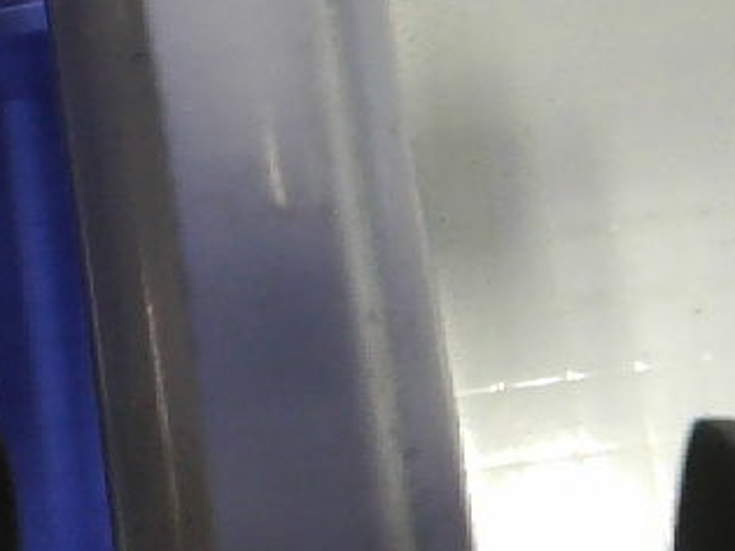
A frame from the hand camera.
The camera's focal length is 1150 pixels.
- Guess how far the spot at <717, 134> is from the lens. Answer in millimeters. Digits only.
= 300
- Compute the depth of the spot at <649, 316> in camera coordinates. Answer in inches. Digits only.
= 12
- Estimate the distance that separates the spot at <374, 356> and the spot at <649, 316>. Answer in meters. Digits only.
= 0.22
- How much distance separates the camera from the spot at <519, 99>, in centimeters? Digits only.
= 30
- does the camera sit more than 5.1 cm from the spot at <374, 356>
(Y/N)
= Y
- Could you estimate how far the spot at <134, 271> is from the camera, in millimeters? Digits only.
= 98
